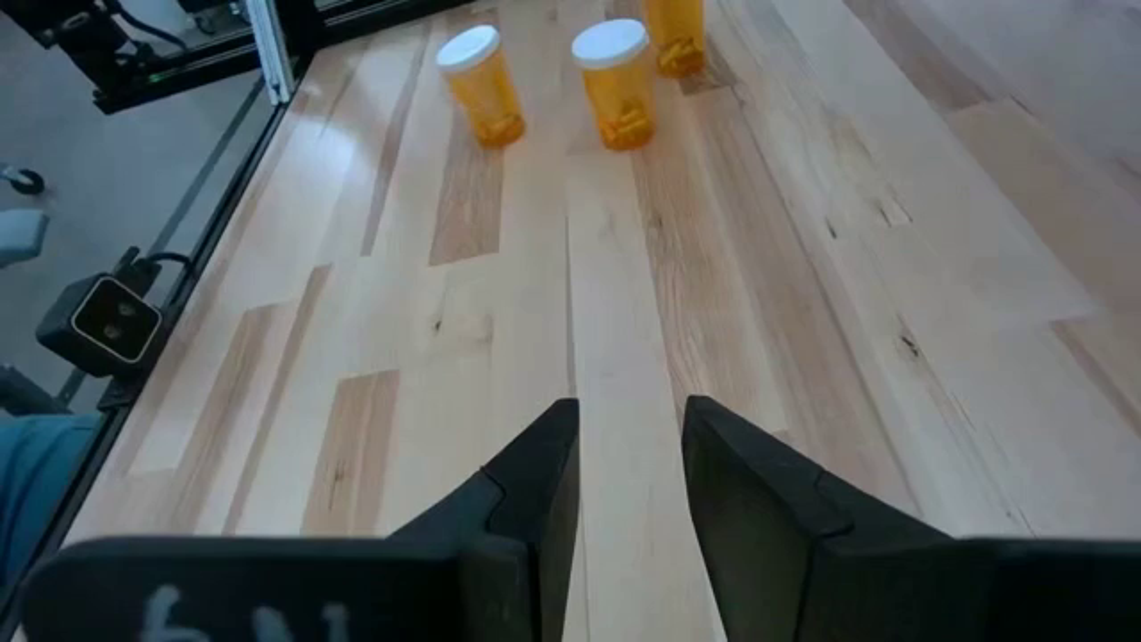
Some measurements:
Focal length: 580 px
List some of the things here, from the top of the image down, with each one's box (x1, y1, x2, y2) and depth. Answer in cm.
1. orange pill bottle: [572, 20, 656, 152]; 32.9 cm
2. orange pill bottle: [437, 25, 526, 148]; 37.0 cm
3. black camera: [36, 248, 164, 376]; 33.9 cm

